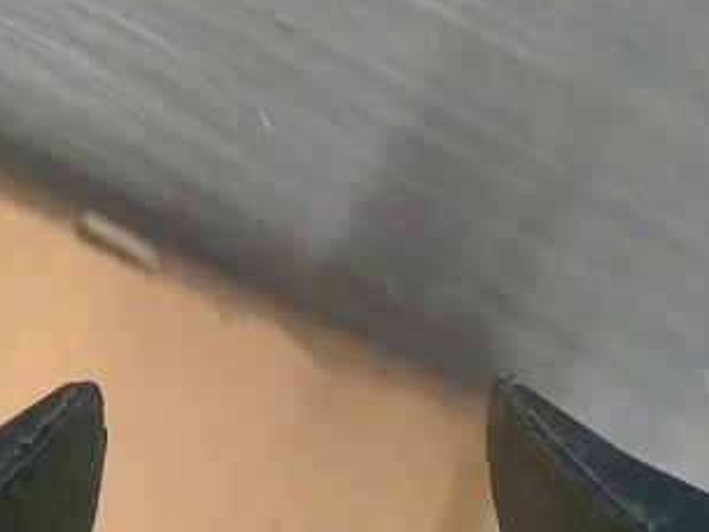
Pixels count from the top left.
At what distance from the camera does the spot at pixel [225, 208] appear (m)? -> 0.291 m
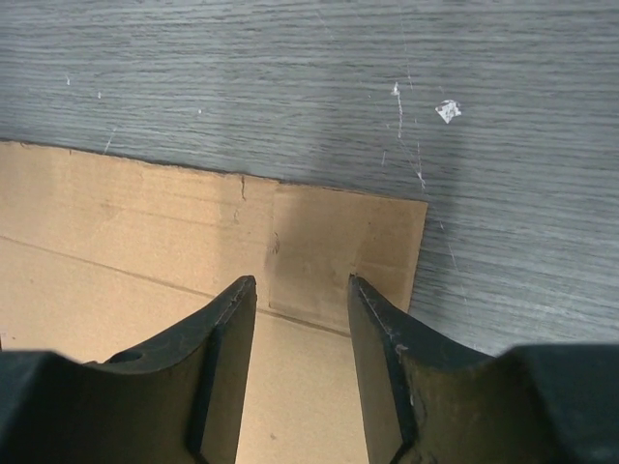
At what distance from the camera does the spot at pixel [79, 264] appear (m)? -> 0.209 m
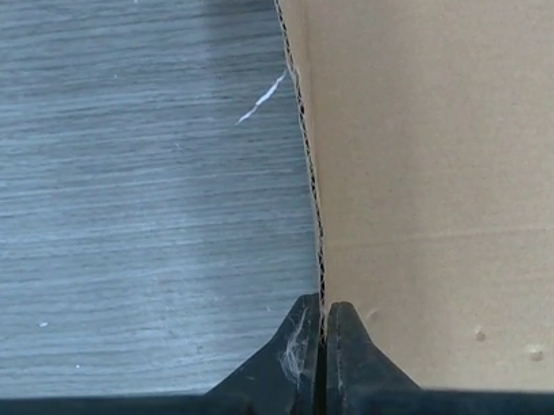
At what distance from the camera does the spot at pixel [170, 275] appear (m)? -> 0.212 m
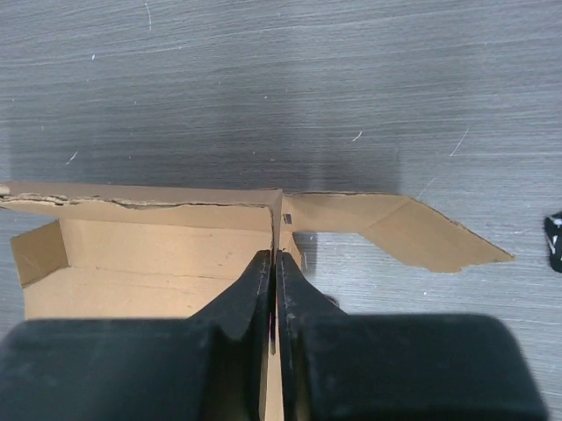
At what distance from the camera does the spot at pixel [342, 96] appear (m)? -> 0.336 m
